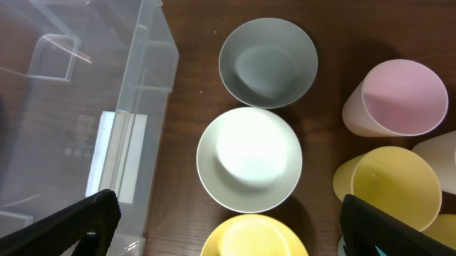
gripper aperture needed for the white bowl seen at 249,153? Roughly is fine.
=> 12 centimetres
